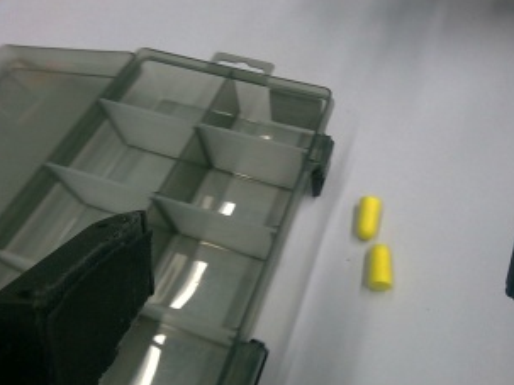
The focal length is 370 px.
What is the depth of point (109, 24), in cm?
31.8
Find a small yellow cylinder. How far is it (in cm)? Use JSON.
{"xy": [380, 255], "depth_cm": 20.0}
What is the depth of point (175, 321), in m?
0.182
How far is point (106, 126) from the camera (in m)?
0.229
